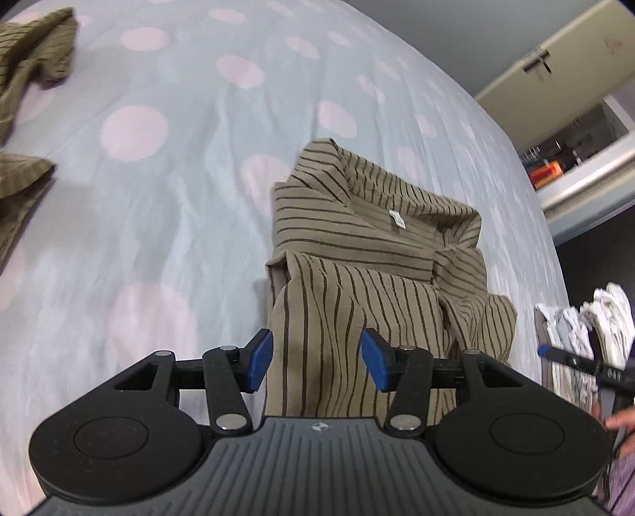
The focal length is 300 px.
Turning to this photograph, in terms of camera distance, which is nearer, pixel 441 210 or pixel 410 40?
pixel 441 210

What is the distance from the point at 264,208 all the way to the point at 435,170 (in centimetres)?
35.5

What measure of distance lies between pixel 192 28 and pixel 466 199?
21.98 inches

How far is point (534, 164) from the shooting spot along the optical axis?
101.72 inches

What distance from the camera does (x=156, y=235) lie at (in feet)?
0.646

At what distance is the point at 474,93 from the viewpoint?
1.583m

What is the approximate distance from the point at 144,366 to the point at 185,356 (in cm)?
10.7

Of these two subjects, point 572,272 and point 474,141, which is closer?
point 474,141

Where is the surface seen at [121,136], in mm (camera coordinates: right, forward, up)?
(-177, 203, 116)

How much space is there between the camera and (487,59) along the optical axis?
1.328 meters

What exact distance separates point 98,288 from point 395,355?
189mm

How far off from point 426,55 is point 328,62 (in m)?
1.526

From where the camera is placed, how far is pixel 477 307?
0.332 metres

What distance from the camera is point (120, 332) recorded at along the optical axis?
0.528 ft

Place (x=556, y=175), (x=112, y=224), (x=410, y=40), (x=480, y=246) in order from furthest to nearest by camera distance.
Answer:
(x=556, y=175) > (x=410, y=40) > (x=480, y=246) > (x=112, y=224)

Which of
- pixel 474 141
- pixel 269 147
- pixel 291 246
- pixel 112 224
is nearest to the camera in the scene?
pixel 112 224

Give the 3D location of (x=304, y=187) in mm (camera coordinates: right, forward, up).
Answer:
(-14, 269, 73)

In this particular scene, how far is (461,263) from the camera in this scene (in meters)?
0.340

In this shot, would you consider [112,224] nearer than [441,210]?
Yes

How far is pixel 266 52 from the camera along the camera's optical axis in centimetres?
35.2

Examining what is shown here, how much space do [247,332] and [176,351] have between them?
55mm

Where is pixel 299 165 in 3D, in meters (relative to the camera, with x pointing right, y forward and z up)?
(-0.020, 0.288, 0.102)

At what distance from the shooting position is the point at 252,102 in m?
0.299
